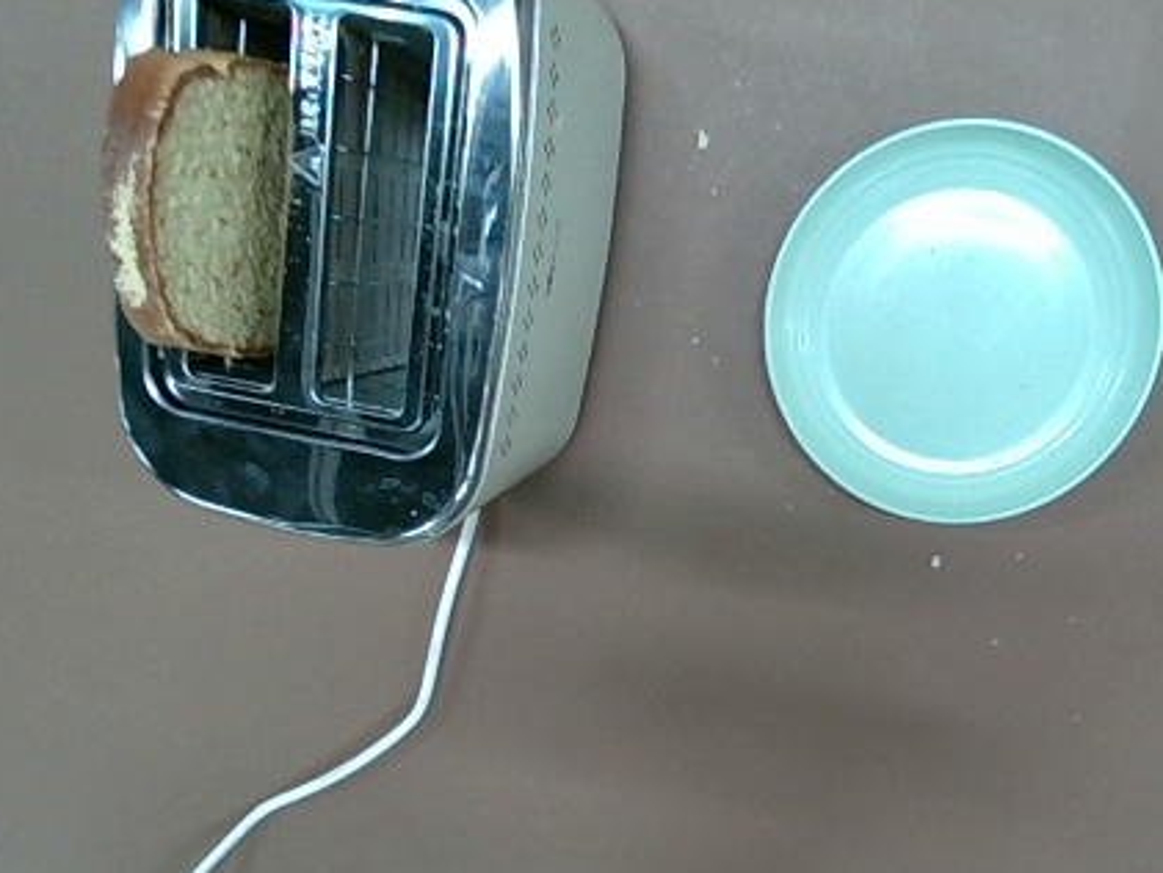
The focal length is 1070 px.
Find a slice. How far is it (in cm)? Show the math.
Location: (194, 158)
Edges: (187, 347), (200, 52)
Size in pixels = sqrt((200 - 187)^2 + (347 - 52)^2) = 295 px
True size: about 9.9 cm
Depth = focal length * true size / size in pixels = 1070 * 9.9 / 295 = 35.9 cm
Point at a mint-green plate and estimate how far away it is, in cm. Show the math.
Location: (968, 294)
Edges: (965, 122), (965, 520)
Size in pixels = 520 - 122 = 398 px
True size: about 19.6 cm
Depth = focal length * true size / size in pixels = 1070 * 19.6 / 398 = 52.7 cm
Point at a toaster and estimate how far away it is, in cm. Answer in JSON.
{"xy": [451, 62], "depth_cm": 37.1}
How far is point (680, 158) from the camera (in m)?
0.55
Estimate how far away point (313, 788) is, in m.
0.67
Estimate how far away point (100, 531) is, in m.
0.63
